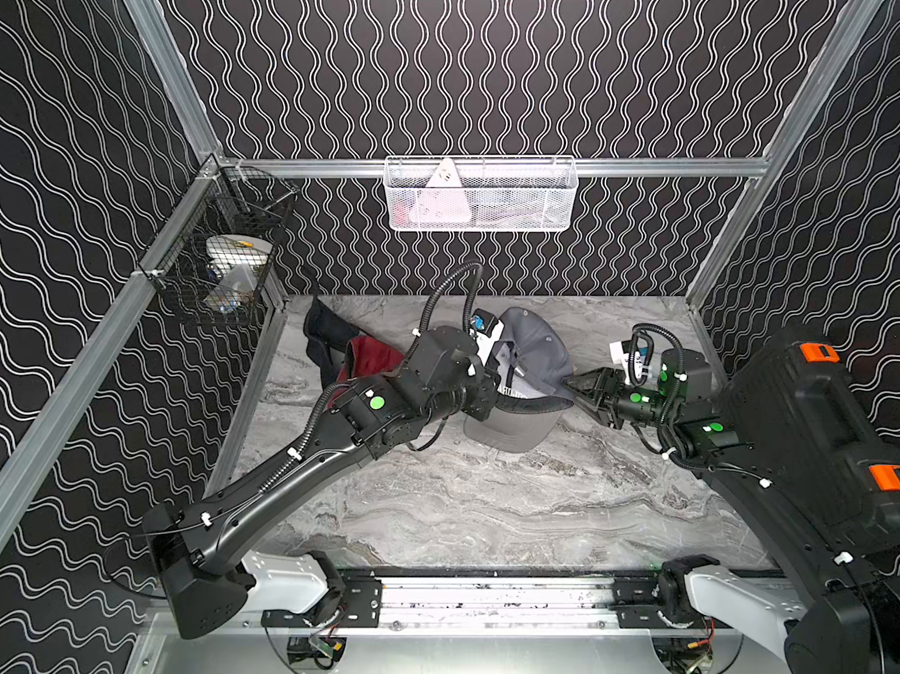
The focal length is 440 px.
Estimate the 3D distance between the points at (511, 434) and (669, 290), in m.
0.78
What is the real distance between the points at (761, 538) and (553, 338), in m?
0.39
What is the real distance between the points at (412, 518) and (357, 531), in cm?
10.8
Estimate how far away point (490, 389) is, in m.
0.59
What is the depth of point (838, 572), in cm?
42.1
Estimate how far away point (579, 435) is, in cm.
96.7
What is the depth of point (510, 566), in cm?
80.4
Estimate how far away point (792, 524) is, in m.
0.47
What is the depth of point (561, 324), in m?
1.18
